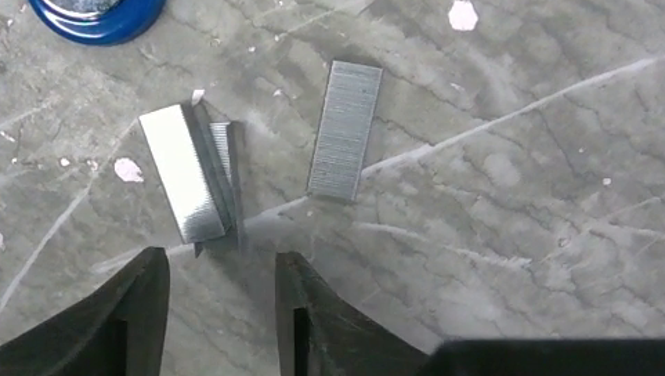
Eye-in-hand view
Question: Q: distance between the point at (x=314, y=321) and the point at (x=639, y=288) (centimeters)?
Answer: 11.1cm.

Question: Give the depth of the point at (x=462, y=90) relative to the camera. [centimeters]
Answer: 15.5cm.

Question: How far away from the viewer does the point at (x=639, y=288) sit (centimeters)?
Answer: 16.9cm.

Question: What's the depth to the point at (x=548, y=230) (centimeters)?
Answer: 16.5cm.

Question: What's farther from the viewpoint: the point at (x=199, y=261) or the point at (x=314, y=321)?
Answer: The point at (x=199, y=261).

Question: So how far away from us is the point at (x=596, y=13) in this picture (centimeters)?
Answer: 15.0cm.

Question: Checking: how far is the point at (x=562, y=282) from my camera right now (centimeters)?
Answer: 16.8cm.

